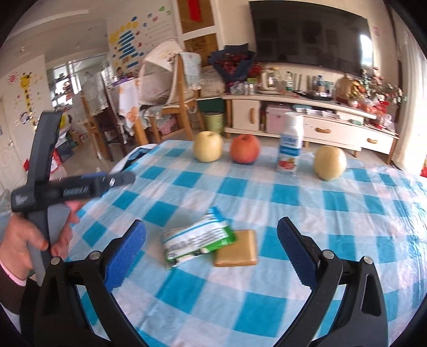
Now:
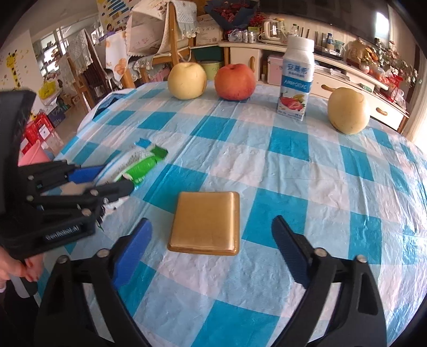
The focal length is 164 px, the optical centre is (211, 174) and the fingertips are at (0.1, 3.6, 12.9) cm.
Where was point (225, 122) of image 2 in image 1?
[240, 182]
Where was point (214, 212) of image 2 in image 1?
[240, 241]
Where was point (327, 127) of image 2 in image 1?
[313, 178]
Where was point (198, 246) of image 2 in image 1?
[233, 261]
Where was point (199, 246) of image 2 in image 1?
[233, 261]
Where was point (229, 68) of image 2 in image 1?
[240, 138]
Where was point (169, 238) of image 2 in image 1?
[214, 259]
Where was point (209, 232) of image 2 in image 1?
[239, 253]
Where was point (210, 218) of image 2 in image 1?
[239, 245]
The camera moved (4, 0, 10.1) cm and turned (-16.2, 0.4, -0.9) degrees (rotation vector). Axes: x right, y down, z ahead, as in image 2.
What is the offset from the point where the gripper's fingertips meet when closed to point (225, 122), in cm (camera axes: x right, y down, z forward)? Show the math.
In image 1: (240, 182)
Lens distortion: small
With the camera's turn undone = (240, 182) rotated by (16.2, -0.4, 0.9) degrees = (240, 135)
Shift in x = 240 − 225 = 15 px
Pixels from centre = 240 − 211 = 29 px
Depth = (focal length × move right − pixels from centre × move ahead) / shift = (164 × 4 − 29 × 10.1) / 15 = (656 − 292.9) / 15 = 363.1 / 15 = 24.2 cm
Right of the camera ≈ 2.1 cm
Down from the camera ≈ -8.0 cm
Offset = (right, down, depth) − fingertips = (2.1, -8.0, 24.2) − (0.1, 3.6, 12.9) = (2.0, -11.6, 11.3) cm
Between the fingers? no
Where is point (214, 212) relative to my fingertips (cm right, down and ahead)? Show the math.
In image 1: (240, 241)
Lens distortion: too large to triangulate
Depth ≈ 14.1 cm
Right of the camera = (x − centre x) × depth / focal length = (214 − 211) × 14.1 / 164 = 0.3 cm
Down from the camera = (y − centre y) × depth / focal length = (212 − 174) × 14.1 / 164 = 3.3 cm
Offset = (right, down, depth) − fingertips = (0.3, 3.3, 14.1) − (0.1, 3.6, 12.9) = (0.2, -0.3, 1.2) cm
Between the fingers? maybe
